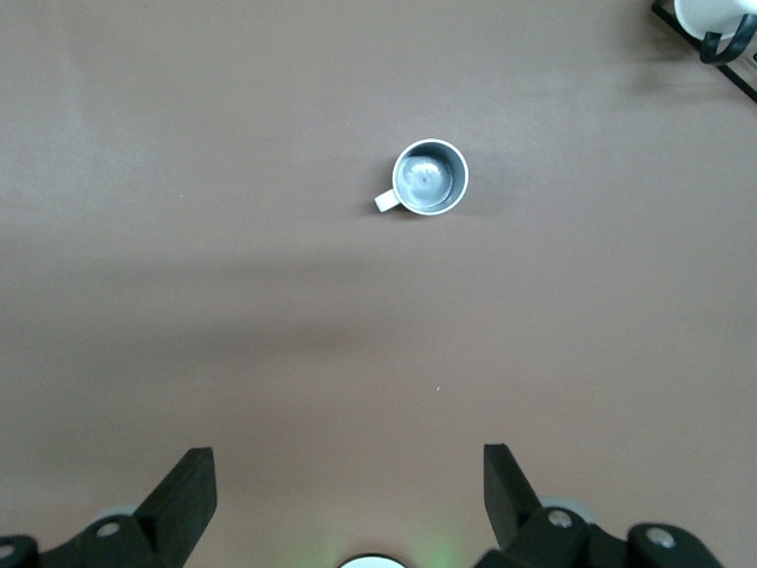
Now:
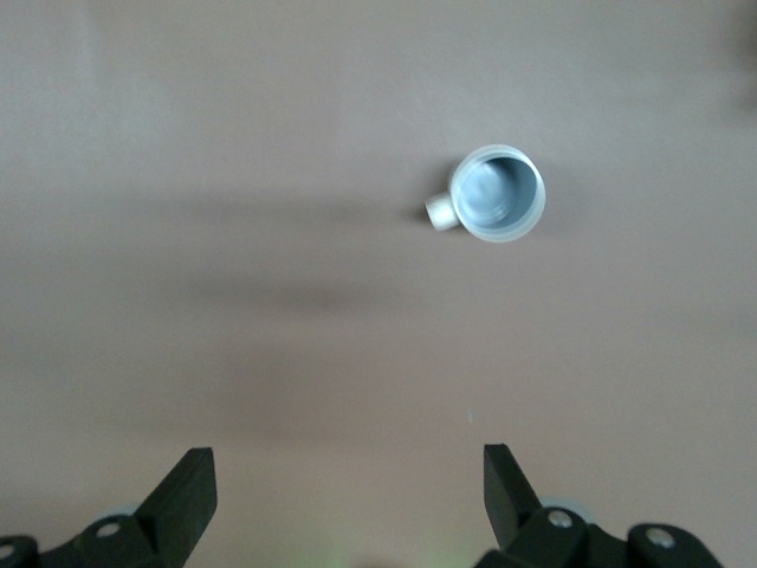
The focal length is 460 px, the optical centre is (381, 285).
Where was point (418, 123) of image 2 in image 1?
[362, 128]
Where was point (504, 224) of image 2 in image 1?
[443, 206]
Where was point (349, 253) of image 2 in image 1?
[313, 248]
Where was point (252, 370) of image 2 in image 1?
[235, 364]
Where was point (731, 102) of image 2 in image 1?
[626, 88]
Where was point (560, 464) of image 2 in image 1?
[525, 428]
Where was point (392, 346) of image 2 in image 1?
[359, 329]
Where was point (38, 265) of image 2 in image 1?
[34, 283]
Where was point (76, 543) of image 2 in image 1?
on the gripper
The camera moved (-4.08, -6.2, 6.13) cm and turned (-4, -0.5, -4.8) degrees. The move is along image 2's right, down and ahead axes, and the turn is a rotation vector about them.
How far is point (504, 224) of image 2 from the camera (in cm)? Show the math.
Match in image 1: (443, 206)
Lens distortion: small
Without the rotation = (443, 206) rotated by (4, 0.5, 4.8) degrees = (456, 178)
Parallax in x = 456 − 504 = -48 px
Pixels from centre = 456 − 381 = 75 px
Depth = (focal length × move right − pixels from centre × move ahead) / parallax = (460 × (-4.08) − 75 × 6.13) / (-48) = (-1876.8 − 459.75) / (-48) = -2336.55 / (-48) = 48.7 cm
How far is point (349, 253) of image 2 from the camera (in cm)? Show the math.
Match in image 1: (313, 248)
Lens distortion: small
Without the rotation = (313, 248) rotated by (4, 0.5, 4.8) degrees = (321, 210)
Parallax in y = 210 − 253 = -43 px
Pixels from centre = 210 − 285 = -75 px
Depth = (focal length × move down − pixels from centre × move ahead) / parallax = (460 × (-6.2) − (-75) × 6.13) / (-43) = (-2852 − (-459.75)) / (-43) = -2392.25 / (-43) = 55.6 cm
